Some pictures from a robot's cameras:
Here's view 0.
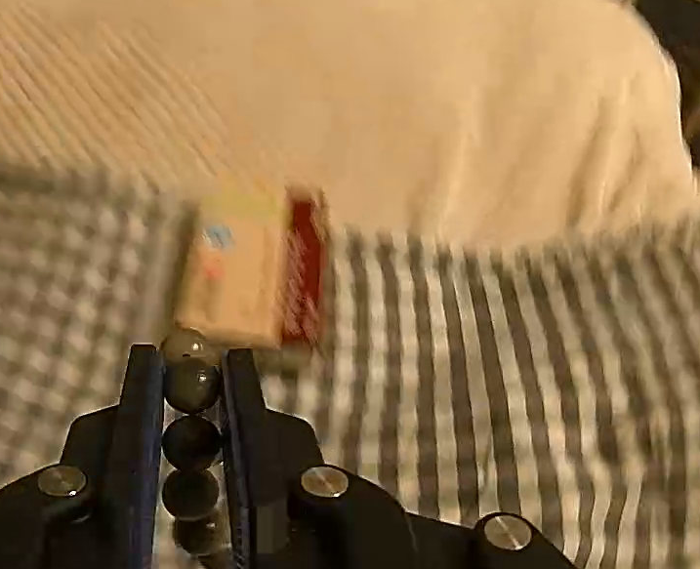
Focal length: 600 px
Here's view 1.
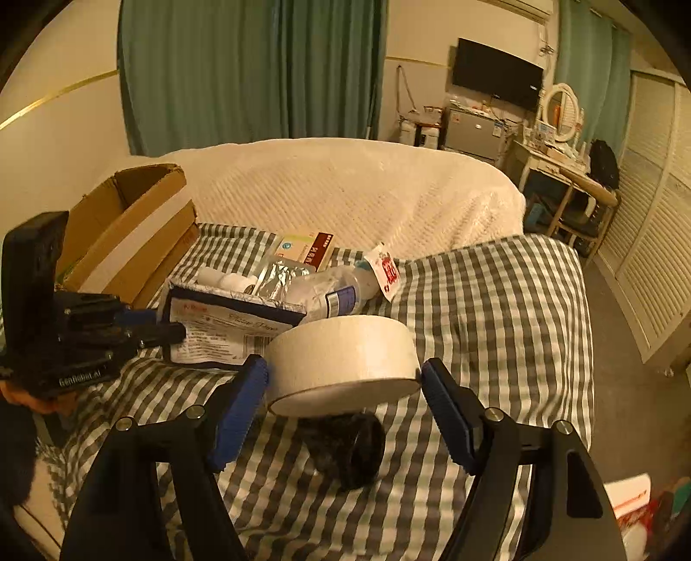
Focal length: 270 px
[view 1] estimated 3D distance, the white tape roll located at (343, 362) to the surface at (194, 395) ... 7.0 inches.
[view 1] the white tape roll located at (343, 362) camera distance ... 4.0 inches.
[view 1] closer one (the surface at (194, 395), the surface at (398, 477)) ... The surface at (398, 477).
